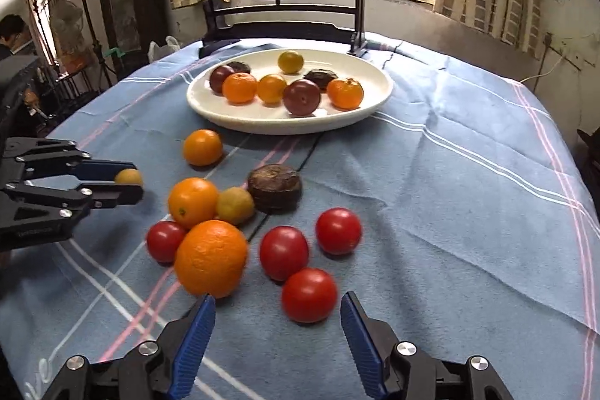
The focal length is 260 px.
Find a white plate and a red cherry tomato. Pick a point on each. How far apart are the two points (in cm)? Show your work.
White plate: pixel (342, 64), depth ≈ 33.1 cm
Red cherry tomato: pixel (337, 227), depth ≈ 15.5 cm
Gap across the image ≈ 25.3 cm
Depth gap = 33.1 − 15.5 = 17.6 cm
Total distance = √(gap across the image² + depth gap²) = √(25.3² + 17.6²) = 30.8 cm
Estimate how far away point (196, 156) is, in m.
0.221
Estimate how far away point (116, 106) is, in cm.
36.7
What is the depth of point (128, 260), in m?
0.175
